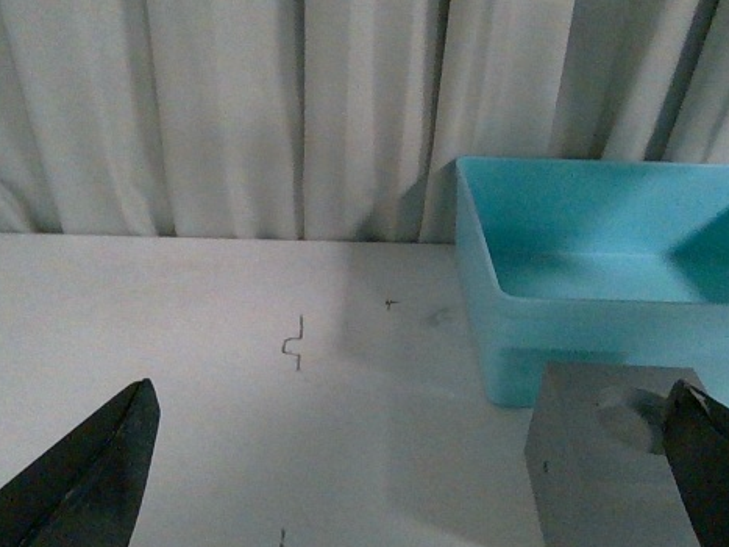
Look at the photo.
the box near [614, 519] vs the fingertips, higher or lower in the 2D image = lower
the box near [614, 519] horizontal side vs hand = right
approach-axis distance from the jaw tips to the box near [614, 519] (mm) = 130
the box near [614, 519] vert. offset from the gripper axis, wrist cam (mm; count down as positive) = 206
